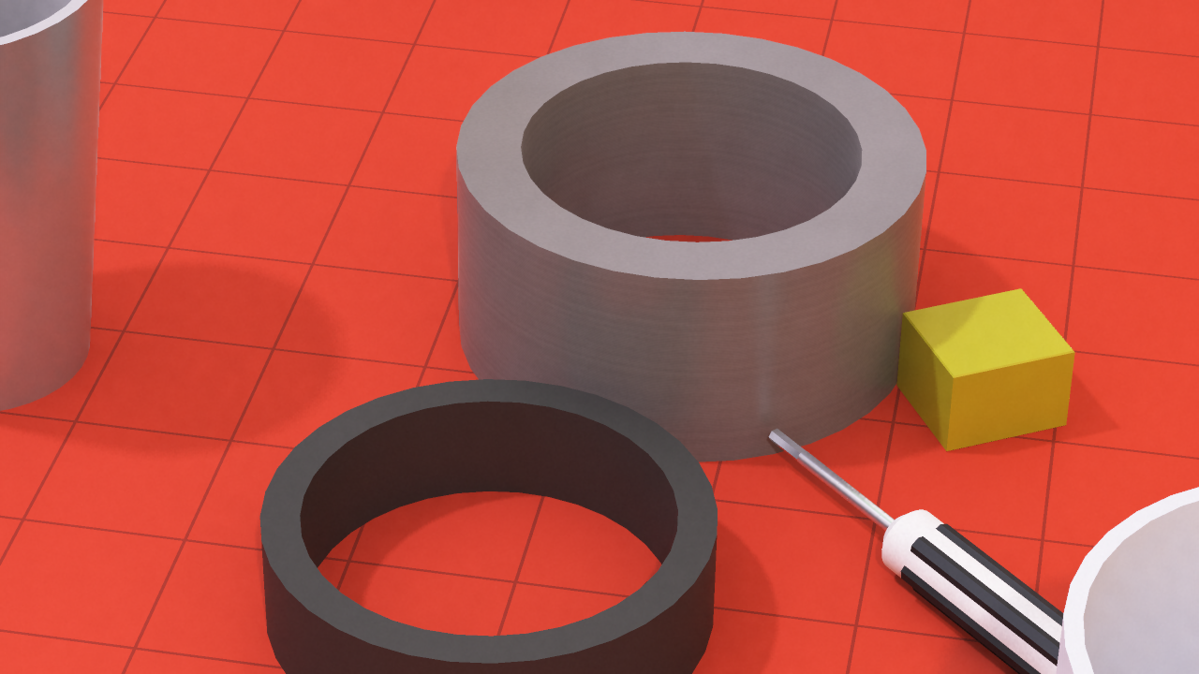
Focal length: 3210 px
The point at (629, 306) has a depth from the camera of 26.7 in.
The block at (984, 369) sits 27.4 in from the camera.
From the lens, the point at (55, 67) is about 26.2 in away.
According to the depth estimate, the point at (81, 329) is 28.3 in from the camera.
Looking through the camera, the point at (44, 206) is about 26.9 in away.
